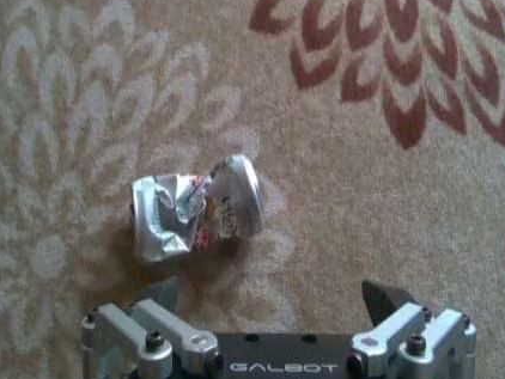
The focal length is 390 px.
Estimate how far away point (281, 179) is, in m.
0.384
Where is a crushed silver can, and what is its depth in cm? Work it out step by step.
Pixel: (196, 212)
Opposite edges: (133, 225), (258, 194)
Span in pixels = sqrt((258 - 133)^2 + (225 - 194)^2) = 129 px
Physical span: about 10.5 cm
Depth = focal length * physical span / span in pixels = 390 * 10.5 / 129 = 31.7 cm
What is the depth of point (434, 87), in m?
0.452
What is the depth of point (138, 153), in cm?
37.1
